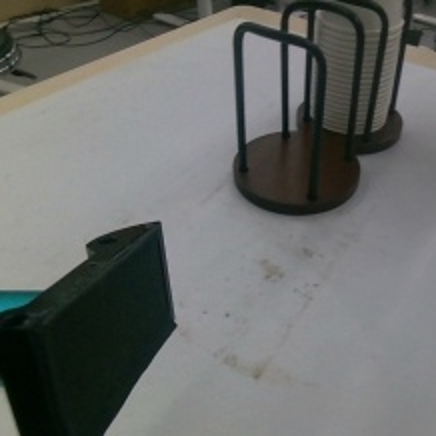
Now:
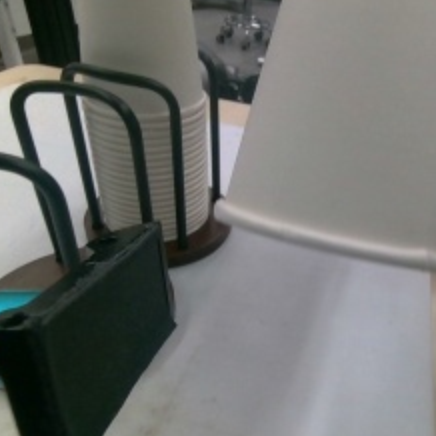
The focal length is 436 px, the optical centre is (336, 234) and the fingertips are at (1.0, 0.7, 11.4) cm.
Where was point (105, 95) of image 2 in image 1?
[342, 9]
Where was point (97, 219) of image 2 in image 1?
[307, 113]
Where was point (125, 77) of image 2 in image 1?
out of view
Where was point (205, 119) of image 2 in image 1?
[398, 41]
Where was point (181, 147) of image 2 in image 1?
[382, 58]
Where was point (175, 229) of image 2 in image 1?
[363, 125]
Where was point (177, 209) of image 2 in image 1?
[369, 109]
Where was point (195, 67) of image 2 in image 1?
out of view
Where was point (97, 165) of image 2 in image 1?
[318, 69]
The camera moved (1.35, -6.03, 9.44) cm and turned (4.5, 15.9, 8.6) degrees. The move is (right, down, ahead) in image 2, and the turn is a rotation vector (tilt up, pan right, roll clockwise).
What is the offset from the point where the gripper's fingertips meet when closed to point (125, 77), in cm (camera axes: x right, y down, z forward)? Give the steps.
Match in image 1: out of view, so can't triangulate
Depth ≈ 23.4 cm
Right of the camera = (x - centre x) * depth / focal length = (125 - 336) * 23.4 / 436 = -11.3 cm
Down from the camera = (y - centre y) * depth / focal length = (77 - 234) * 23.4 / 436 = -8.4 cm
From the fingertips = (right, down, depth) - fingertips = (-11.3, -8.4, 23.4) - (1.0, 0.7, 11.4) = (-12.3, -9.1, 12.0) cm
Is that point where the fingertips would close? no
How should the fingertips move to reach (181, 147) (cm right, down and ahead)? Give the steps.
Match in image 1: (382, 58)
Lens distortion: small
Without the rotation = (382, 58) rotated by (-4.5, -15.9, -8.6) degrees = (237, 98)
Shift in x = 237 - 181 = 56 px
Pixels from centre = 237 - 336 = -99 px
Depth = (focal length * move right - pixels from centre * move ahead) / shift = (436 * 1.35 - (-99) * 9.44) / 56 = (588.6 - (-934.56)) / 56 = 1523.16 / 56 = 27.2 cm
Right of the camera = (x - centre x) * depth / focal length = (181 - 336) * 27.2 / 436 = -9.7 cm
Down from the camera = (y - centre y) * depth / focal length = (147 - 234) * 27.2 / 436 = -5.4 cm
From the fingertips = (right, down, depth) - fingertips = (-9.7, -5.4, 27.2) - (1.0, 0.7, 11.4) = (-10.7, -6.1, 15.8) cm
Is that point where the fingertips would close? no
